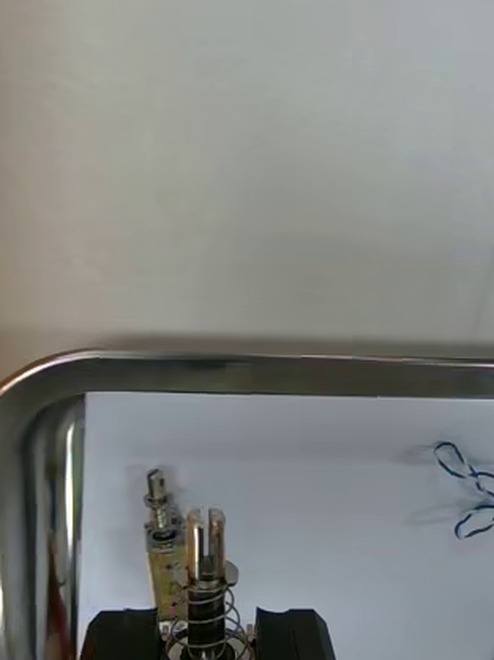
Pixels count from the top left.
The camera's distance to point (x=103, y=32) comes out to 16.3 cm.
Point (x=198, y=165) has a depth from the camera of 17.8 cm.
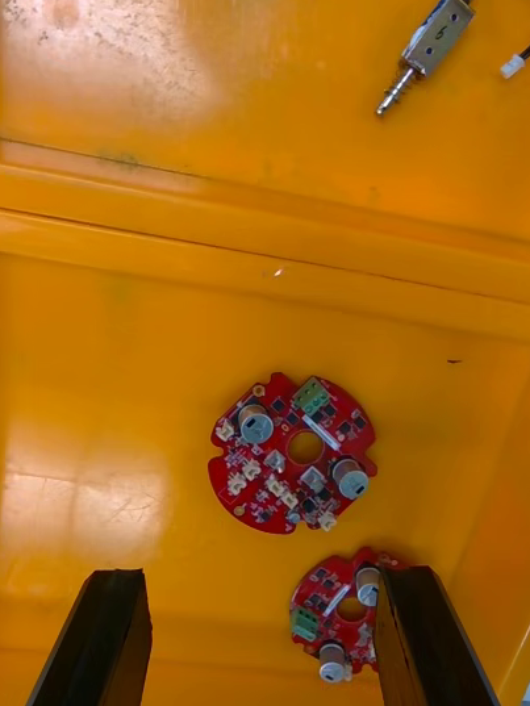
The camera's distance to point (x=528, y=120) comes out to 23.5 cm.
Point (x=224, y=317) has a depth from the camera of 26.1 cm.
